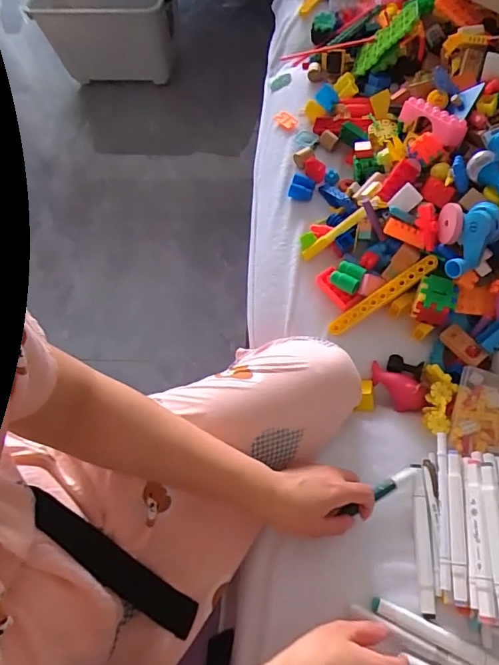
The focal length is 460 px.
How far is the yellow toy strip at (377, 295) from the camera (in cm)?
65.4
